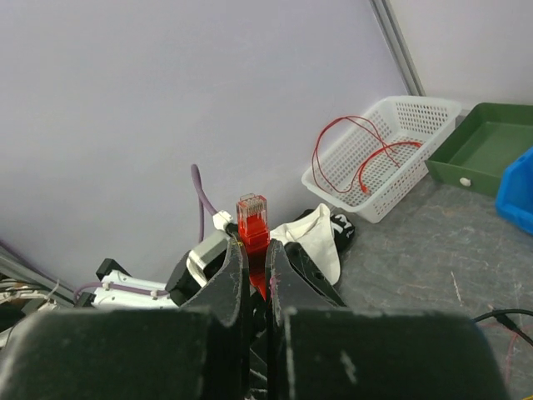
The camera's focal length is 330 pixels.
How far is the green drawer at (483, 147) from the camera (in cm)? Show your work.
Actual span: about 21.1 cm
Endpoints: (456, 185), (515, 105)
Span in pixels = sqrt((515 - 456)^2 + (185 - 105)^2) = 99 px
Distance = focal length * actual span / span in pixels = 330 * 21.1 / 99 = 70.3 cm
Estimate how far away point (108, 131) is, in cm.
67.5
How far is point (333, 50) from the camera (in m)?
0.80
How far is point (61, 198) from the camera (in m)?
0.69
